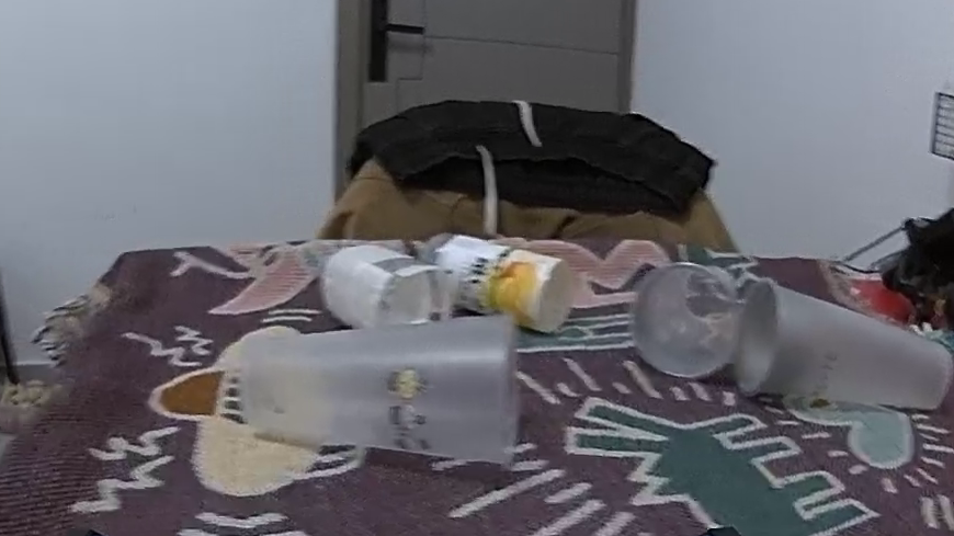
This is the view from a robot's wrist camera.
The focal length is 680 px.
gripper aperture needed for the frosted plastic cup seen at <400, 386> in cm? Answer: ~6.4 cm
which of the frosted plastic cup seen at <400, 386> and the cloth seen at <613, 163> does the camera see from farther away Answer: the cloth
